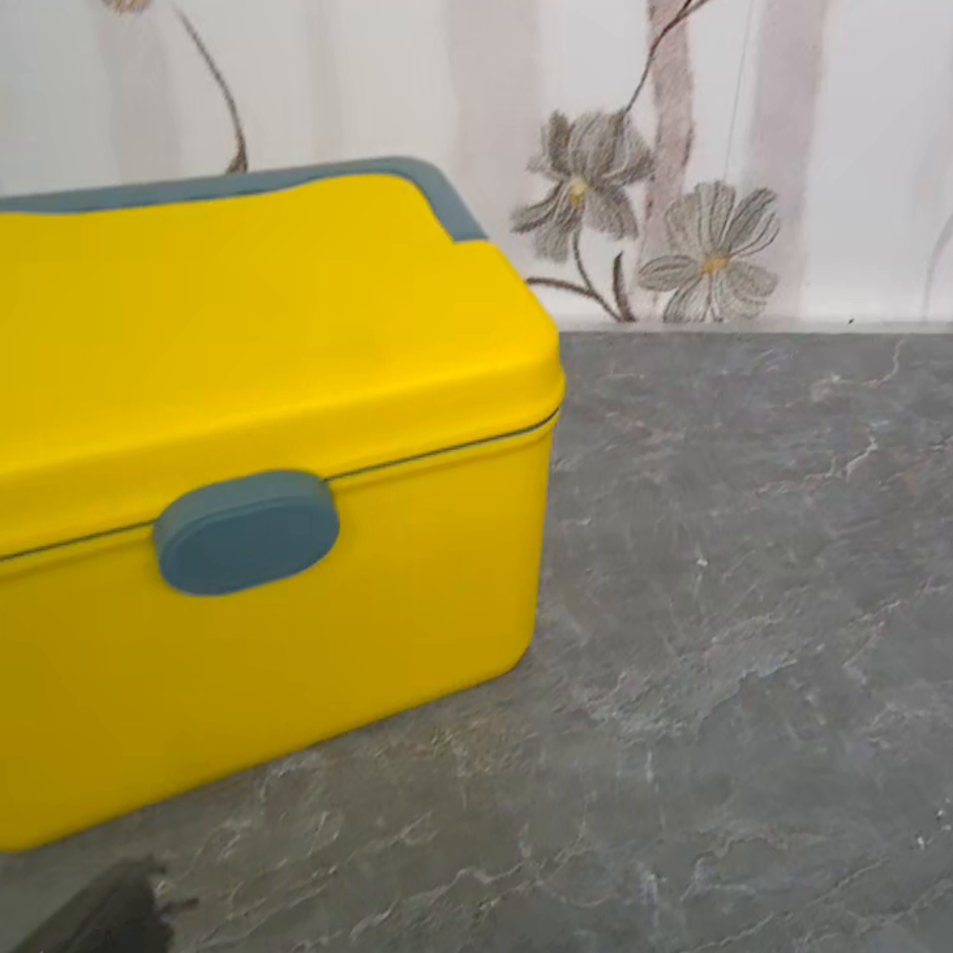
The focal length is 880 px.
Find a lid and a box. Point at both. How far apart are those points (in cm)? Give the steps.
Lid: at (98, 350), depth ≈ 24.8 cm
Box: at (150, 454), depth ≈ 22.9 cm
Offset in the image plane ≈ 3.6 cm
Depth offset = 24.8 − 22.9 = 1.9 cm
Straight-line distance = √(offset in the image plane² + depth offset²) = √(3.6² + 1.9²) = 4.1 cm
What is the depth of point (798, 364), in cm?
55.2
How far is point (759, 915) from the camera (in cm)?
29.8
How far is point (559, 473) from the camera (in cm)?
45.5
